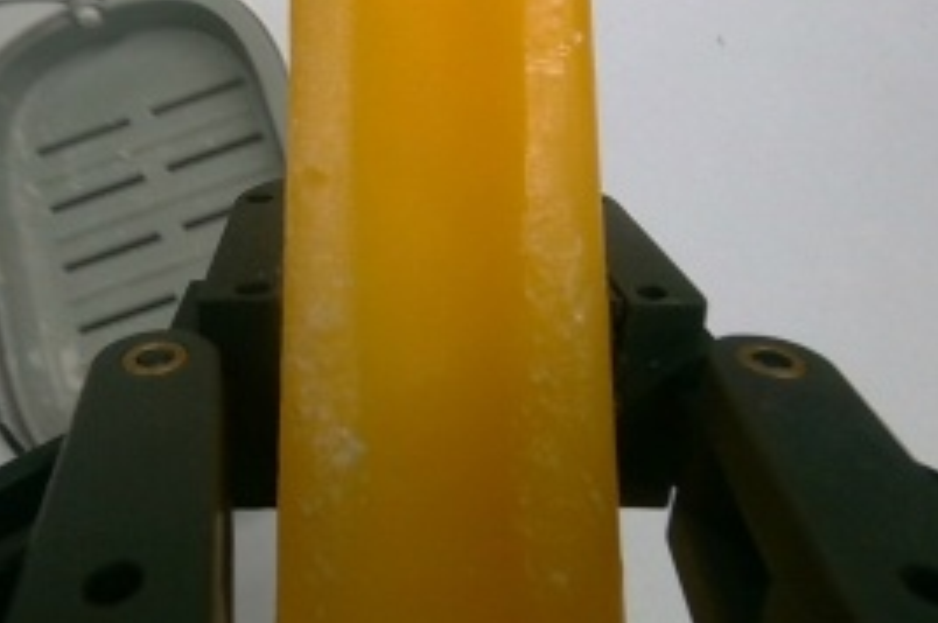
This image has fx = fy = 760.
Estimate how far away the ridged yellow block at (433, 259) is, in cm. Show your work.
Real size: about 3.1 cm
Edge pixels: (285, 259), (600, 259)
Apparent size = 600 - 285 = 315 px
Distance = focal length * real size / apparent size = 760 * 3.1 / 315 = 7.5 cm
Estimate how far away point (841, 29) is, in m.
0.290
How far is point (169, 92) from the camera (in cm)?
19.4
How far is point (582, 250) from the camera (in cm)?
7.6
